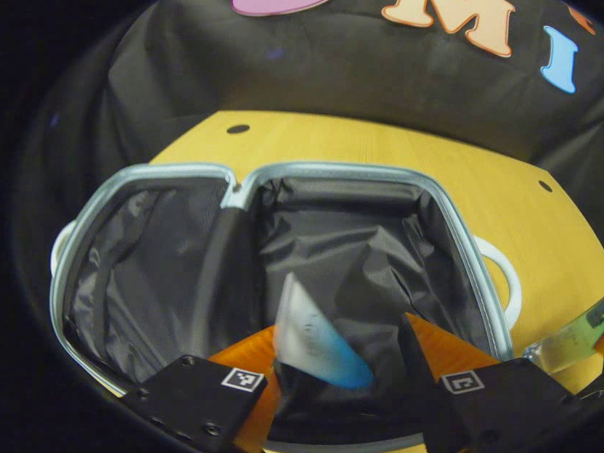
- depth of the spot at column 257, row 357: 9.6 centimeters
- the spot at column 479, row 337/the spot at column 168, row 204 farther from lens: the spot at column 168, row 204
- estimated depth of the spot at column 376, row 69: 38.3 centimeters
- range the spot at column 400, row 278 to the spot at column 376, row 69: 48.9 centimeters
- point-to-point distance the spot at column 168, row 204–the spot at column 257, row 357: 23.7 centimeters
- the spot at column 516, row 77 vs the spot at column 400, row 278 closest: the spot at column 400, row 278
